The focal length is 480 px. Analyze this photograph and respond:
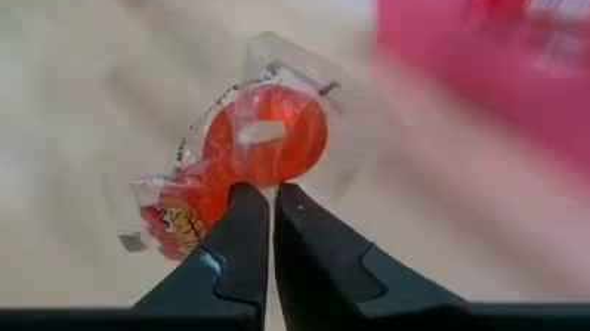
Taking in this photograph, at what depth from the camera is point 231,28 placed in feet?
0.99

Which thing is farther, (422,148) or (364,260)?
(422,148)

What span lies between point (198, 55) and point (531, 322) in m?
0.28

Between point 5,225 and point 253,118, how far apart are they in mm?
196

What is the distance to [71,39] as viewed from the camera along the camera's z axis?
0.984 ft

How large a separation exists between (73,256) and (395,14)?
0.685 ft

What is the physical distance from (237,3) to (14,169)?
173 millimetres

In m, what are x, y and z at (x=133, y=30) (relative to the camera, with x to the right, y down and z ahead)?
(-0.106, -0.089, 0.302)

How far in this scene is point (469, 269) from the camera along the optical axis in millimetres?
234

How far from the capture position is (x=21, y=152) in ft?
0.85

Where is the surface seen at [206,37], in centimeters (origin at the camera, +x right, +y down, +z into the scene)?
(-5.7, -8.2, 29.9)

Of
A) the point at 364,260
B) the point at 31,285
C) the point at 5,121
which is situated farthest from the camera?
the point at 5,121

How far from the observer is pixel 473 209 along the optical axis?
9.72 inches

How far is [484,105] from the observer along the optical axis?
0.871ft

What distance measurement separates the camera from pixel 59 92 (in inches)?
11.03

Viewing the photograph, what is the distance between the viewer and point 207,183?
113 millimetres

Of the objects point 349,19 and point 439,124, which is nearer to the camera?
point 439,124

